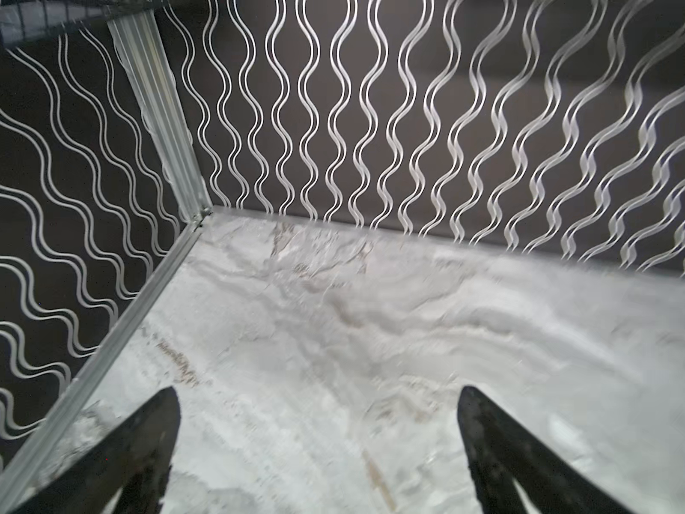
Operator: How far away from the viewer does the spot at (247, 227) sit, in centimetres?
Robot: 45.3
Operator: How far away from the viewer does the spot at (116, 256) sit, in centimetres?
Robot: 36.2
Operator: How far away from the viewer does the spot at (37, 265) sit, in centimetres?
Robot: 26.7
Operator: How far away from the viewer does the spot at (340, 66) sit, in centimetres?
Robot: 35.1
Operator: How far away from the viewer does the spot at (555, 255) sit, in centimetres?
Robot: 47.7
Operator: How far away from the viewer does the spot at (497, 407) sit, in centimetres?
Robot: 8.5
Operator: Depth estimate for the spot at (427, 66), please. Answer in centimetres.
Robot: 34.2
